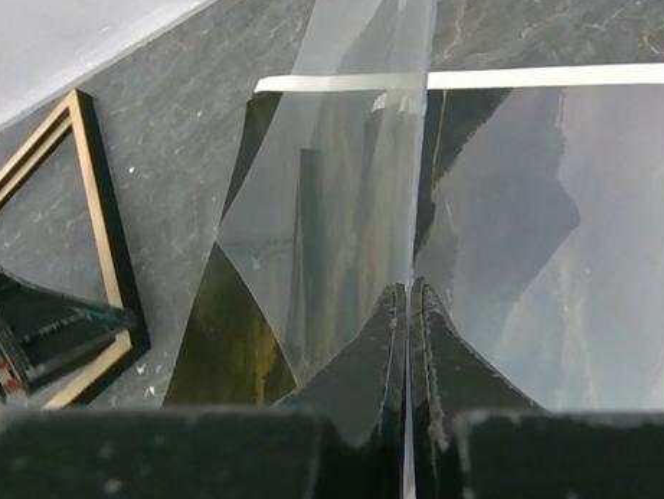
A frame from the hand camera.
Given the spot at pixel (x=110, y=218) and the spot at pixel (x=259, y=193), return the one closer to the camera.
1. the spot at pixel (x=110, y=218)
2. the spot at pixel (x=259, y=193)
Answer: 2.
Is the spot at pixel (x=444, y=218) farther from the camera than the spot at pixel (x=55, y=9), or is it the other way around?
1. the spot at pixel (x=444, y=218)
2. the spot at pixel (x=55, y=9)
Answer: 2.
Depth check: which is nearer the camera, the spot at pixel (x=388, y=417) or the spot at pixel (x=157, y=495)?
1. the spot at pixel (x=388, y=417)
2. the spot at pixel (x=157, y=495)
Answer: 2.
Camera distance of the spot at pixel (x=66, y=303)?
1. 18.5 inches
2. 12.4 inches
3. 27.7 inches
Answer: 1.
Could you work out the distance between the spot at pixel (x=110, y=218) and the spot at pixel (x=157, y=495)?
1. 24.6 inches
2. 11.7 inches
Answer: 1.
